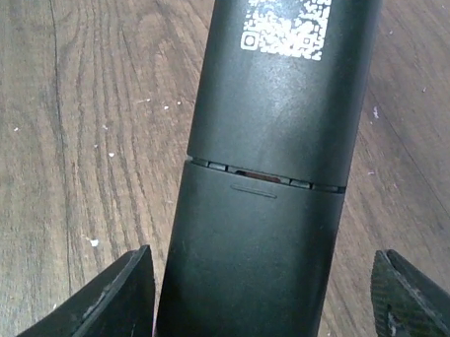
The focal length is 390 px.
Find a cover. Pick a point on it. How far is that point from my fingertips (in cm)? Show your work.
Where the fingertips would meet: pixel (278, 273), depth ~ 9.5 cm
Cover: pixel (245, 293), depth ~ 8.5 cm
Ahead = object depth - fingertip depth = 8.5 - 9.5 = -1.0 cm
Right of the fingertips ~ -0.8 cm
Down from the fingertips ~ 0.0 cm
Straight-line distance = sqrt(ahead**2 + right**2 + down**2) = sqrt((-1.0)**2 + (-0.8)**2 + 0.0**2) = 1.3 cm
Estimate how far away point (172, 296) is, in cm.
8.9
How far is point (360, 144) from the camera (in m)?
0.360
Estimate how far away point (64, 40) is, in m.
0.346
